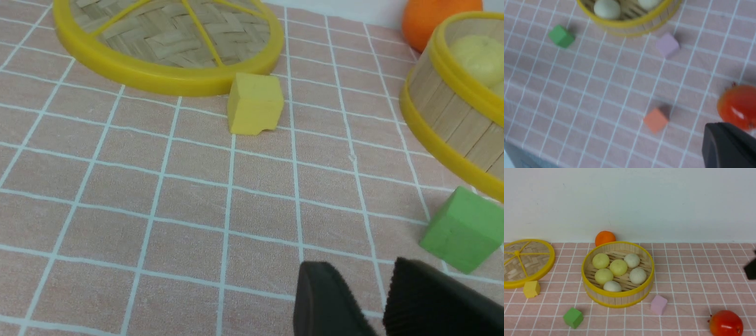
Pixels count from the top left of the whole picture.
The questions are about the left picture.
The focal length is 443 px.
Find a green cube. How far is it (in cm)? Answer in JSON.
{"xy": [462, 229], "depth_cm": 27.6}
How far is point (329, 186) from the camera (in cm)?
32.5
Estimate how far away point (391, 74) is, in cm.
45.2
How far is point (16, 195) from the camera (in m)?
0.269
